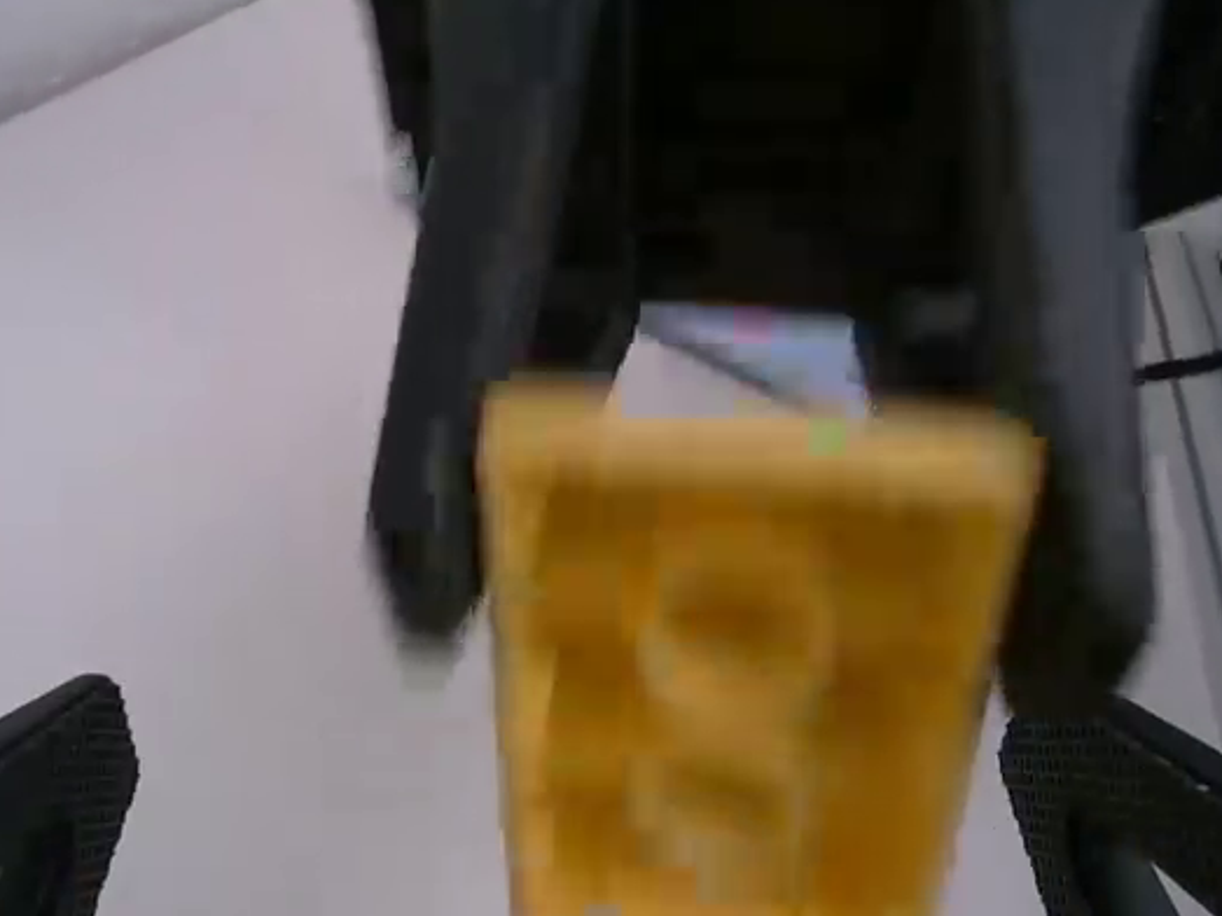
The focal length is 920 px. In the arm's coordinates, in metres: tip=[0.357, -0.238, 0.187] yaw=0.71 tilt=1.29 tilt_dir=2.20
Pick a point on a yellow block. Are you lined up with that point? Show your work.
Yellow block: pixel (748, 685)
Where the gripper would land if lowered vertically: below the picture
Error right in the picture ≈ 0.002 m
Error up in the picture ≈ -0.016 m, ignoring height (the point only appears above the landing spot because of the viewpoint)
Picture right, in the arm's axes = (cos(yaw), sin(yaw)) = (cos(0.71), sin(0.71)) = (0.758, 0.652)
Picture up, in the arm's axes = (-sin(yaw), cos(yaw)) = (-0.652, 0.758)
Move = error right * picture right + error up * picture up = 0.002 * (0.758, 0.652) + (-0.016) * (-0.652, 0.758) = (0.012, -0.011) m
New position = tip + move = (0.357, -0.238) + (0.012, -0.011) = (0.369, -0.249) m
Length of the move = sqrt(0.012^2 + (-0.011)^2) = 0.016 m
Lined up (within 0.02 m)? 0.016 < 0.02, so yes
